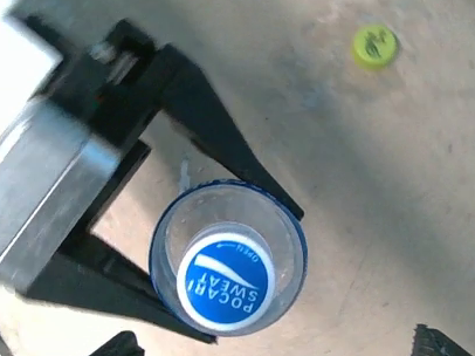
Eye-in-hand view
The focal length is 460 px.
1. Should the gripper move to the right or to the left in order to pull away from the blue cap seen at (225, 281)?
right
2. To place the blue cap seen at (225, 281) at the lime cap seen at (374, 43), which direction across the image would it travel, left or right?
right
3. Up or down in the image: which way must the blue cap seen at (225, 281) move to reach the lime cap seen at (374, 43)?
up
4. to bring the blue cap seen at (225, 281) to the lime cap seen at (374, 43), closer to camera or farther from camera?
farther
